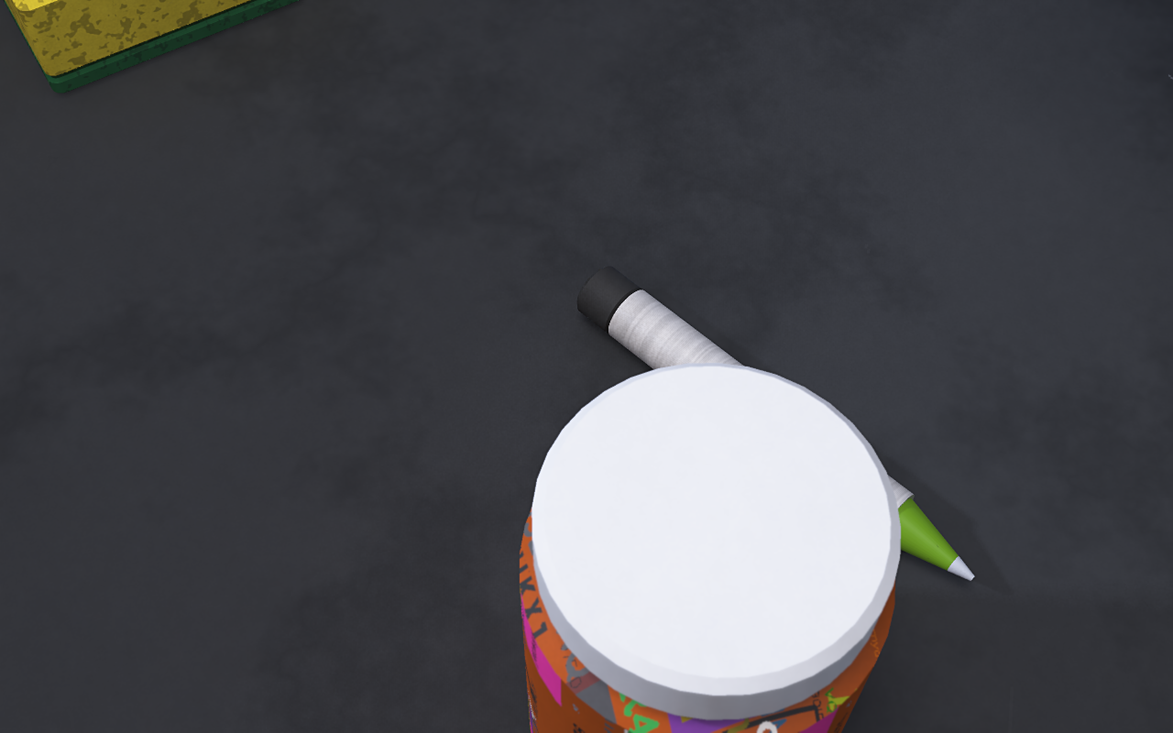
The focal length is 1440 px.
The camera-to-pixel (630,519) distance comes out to 0.228 m.
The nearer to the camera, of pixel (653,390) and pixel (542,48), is pixel (653,390).
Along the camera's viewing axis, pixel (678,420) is 0.238 m out.
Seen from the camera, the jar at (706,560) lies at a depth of 0.224 m.
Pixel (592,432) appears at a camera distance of 0.236 m.
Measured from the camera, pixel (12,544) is 0.335 m away.
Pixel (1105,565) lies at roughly 0.335 m from the camera.
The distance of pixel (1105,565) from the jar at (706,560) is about 0.151 m.
